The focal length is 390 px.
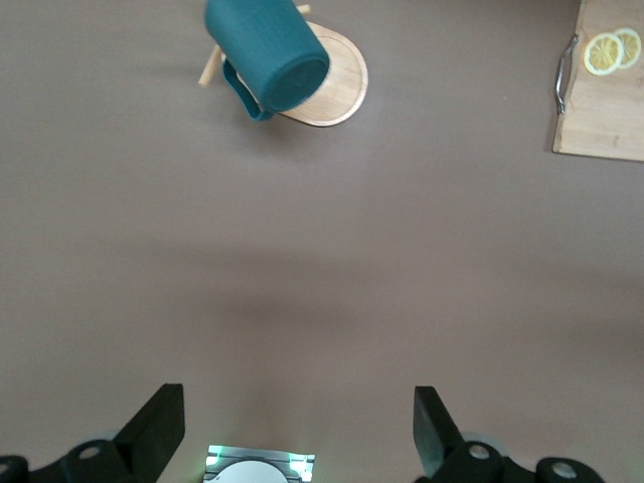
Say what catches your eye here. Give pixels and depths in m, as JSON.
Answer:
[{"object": "cup", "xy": [268, 50], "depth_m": 0.319}]

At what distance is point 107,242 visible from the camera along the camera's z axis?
0.61 meters

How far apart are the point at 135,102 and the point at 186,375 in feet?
1.48

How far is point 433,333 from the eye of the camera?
692 millimetres

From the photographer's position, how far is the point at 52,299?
2.041ft

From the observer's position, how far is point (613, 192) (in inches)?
26.07

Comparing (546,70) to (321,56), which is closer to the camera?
(321,56)

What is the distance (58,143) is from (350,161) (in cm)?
43.7

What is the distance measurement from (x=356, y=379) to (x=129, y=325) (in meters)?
0.40

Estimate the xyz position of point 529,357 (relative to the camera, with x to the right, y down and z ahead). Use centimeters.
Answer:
(38.0, 20.8, 72.0)

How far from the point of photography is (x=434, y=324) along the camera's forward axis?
68.8cm

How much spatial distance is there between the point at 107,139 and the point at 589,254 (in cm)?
81.8

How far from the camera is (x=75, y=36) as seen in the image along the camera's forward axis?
544mm

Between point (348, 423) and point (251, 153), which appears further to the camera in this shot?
point (348, 423)

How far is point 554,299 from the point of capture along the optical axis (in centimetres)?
69.8

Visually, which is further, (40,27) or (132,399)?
(132,399)

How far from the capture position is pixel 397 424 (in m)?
0.73

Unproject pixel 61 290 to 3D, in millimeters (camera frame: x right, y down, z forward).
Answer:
(-422, 71, 620)
